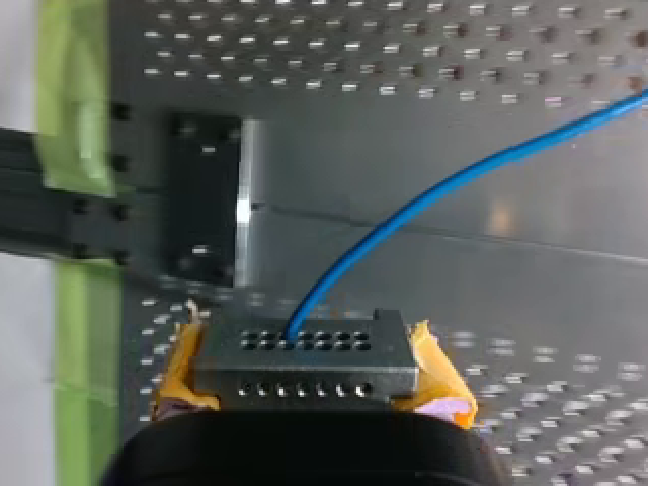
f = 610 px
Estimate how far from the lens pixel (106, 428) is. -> 40.7 cm
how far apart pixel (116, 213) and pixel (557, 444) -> 28.5 cm
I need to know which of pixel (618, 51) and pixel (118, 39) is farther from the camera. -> pixel (118, 39)
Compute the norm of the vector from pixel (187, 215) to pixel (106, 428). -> 16.4 cm
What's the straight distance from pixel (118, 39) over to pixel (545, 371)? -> 30.2 cm
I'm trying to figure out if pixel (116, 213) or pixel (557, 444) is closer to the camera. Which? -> pixel (557, 444)
